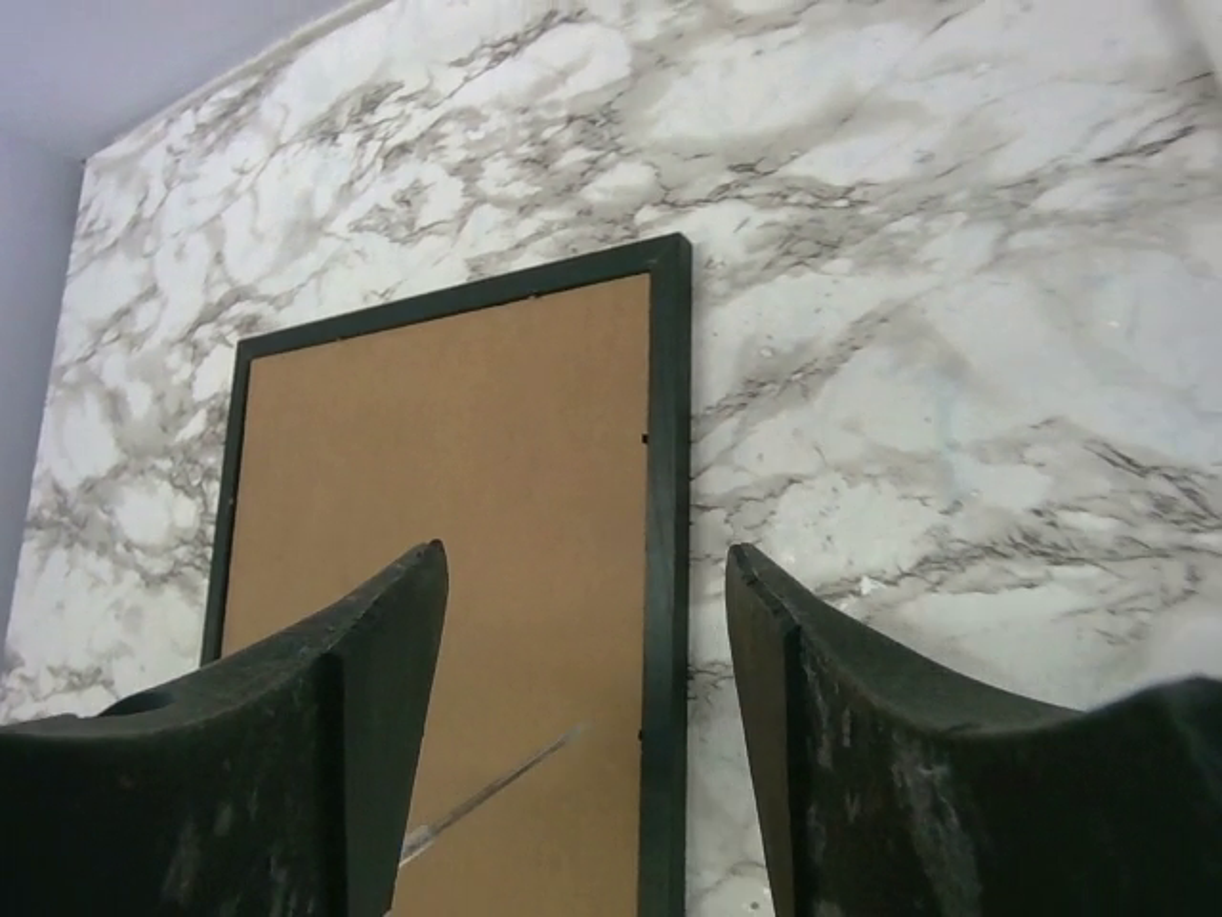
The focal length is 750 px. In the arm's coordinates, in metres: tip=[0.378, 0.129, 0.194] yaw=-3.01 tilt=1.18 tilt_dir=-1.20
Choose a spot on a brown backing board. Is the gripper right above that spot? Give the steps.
Brown backing board: pixel (485, 430)
Going straight down, the gripper lands at: (830, 604)
Error right in the picture ≈ -0.170 m
Error up in the picture ≈ 0.096 m
Picture right, in the arm's axes = (cos(yaw), sin(yaw)) = (cos(-3.01), sin(-3.01)) = (-0.991, -0.131)
Picture up, in the arm's axes = (-sin(yaw), cos(yaw)) = (0.131, -0.991)
Move = error right × picture right + error up × picture up = -0.170 × (-0.991, -0.131) + 0.096 × (0.131, -0.991) = (0.181, -0.073) m
Target = tip + move = (0.378, 0.129) + (0.181, -0.073) = (0.559, 0.056) m
Distance to move = √(0.181² + (-0.073)²) = 0.195 m
Lined up (within 0.02 m)? 0.195 ≥ 0.02, so no
